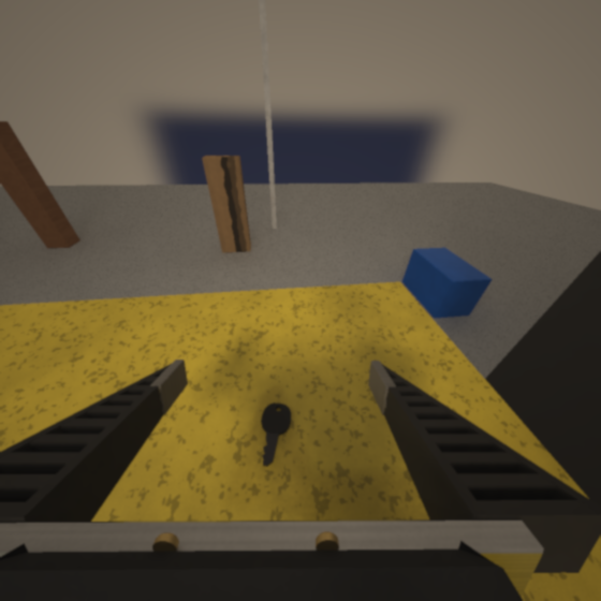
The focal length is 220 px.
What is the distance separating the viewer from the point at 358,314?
260mm

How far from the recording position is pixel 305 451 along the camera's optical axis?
15.0 centimetres

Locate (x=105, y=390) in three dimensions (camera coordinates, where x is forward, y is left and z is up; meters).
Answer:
(0.182, 0.158, -0.073)

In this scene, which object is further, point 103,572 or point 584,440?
point 584,440

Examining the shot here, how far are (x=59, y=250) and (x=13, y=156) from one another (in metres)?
0.66

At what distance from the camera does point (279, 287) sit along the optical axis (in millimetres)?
1486

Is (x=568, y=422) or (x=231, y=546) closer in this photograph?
(x=231, y=546)

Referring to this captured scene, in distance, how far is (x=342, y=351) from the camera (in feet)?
0.71

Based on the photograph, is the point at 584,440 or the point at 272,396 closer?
the point at 272,396

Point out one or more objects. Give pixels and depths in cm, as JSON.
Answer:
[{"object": "key", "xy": [274, 428], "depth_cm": 15.8}]

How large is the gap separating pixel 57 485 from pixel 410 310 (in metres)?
0.29

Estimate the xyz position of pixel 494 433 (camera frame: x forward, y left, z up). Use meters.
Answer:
(0.161, -0.139, -0.095)

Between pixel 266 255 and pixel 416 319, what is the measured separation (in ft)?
5.50

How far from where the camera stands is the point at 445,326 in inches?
47.79

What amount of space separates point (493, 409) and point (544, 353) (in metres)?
0.41

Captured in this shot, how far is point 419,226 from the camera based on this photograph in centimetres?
243.6

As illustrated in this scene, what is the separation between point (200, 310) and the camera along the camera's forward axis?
0.26 m

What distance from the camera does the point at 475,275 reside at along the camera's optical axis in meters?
1.16
